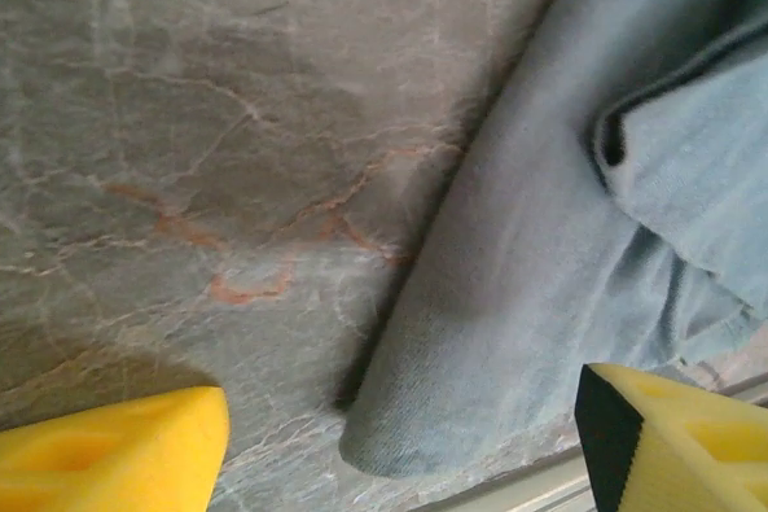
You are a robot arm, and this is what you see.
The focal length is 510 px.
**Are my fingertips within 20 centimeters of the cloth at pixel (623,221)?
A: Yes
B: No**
A

